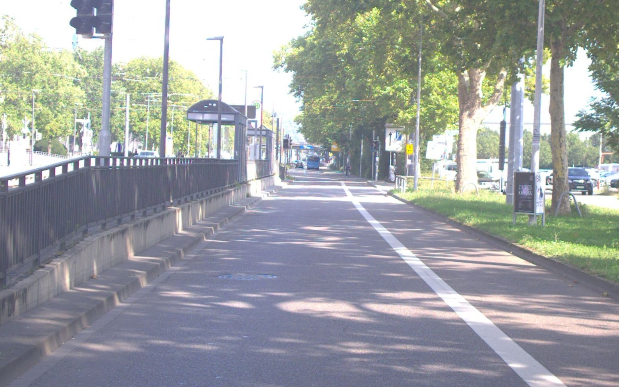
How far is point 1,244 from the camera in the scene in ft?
36.6

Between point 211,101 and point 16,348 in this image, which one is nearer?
point 16,348

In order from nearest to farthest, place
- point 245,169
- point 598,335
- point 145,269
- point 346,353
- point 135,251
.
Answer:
1. point 346,353
2. point 598,335
3. point 145,269
4. point 135,251
5. point 245,169

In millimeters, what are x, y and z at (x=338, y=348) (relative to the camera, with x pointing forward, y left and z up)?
(10868, -235, -1251)

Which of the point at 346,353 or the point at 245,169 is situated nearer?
the point at 346,353

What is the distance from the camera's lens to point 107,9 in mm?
18689

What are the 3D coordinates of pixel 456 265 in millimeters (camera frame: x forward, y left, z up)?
(19570, -2149, -1047)

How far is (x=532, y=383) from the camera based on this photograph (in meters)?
9.10

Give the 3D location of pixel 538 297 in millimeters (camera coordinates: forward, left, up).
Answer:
(15148, -2596, -1168)

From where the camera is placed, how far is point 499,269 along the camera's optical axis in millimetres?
18918

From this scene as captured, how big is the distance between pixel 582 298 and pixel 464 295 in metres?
1.33

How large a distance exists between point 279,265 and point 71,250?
5630 millimetres

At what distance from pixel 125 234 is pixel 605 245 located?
8.59 meters

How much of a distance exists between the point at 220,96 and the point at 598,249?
2760cm

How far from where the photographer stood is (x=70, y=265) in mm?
13374

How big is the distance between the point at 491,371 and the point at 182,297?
19.4ft

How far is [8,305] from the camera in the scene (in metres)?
10.8

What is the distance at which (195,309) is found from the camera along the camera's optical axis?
44.9 feet

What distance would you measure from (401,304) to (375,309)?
55 centimetres

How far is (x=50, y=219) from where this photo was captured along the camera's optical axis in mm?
13050

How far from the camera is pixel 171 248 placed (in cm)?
2081

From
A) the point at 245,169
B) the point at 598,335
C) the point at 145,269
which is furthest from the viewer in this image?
the point at 245,169

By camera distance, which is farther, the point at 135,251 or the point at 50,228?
the point at 135,251
